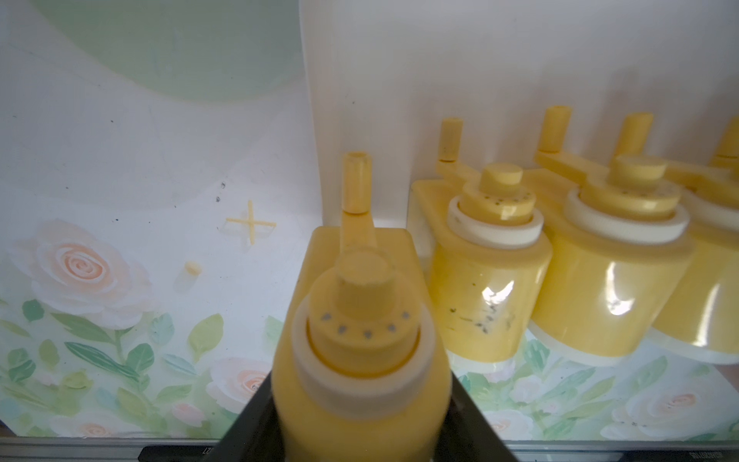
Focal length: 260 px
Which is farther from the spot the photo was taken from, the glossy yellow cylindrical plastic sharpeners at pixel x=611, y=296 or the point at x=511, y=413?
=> the point at x=511, y=413
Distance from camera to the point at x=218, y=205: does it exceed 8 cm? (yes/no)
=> yes
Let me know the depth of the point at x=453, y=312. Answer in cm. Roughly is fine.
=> approx. 11 cm
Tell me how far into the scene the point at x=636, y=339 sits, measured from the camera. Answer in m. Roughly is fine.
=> approx. 0.11 m
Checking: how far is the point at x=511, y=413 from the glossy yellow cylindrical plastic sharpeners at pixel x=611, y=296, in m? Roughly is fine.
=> approx. 0.26 m
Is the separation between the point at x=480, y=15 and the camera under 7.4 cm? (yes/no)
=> no
